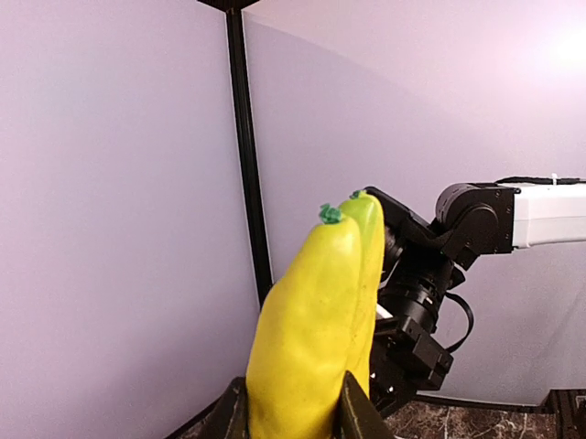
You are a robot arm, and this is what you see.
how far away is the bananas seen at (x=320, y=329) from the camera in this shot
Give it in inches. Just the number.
2.9
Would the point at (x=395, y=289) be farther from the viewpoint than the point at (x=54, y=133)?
no
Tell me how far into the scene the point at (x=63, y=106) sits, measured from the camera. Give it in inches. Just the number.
15.6
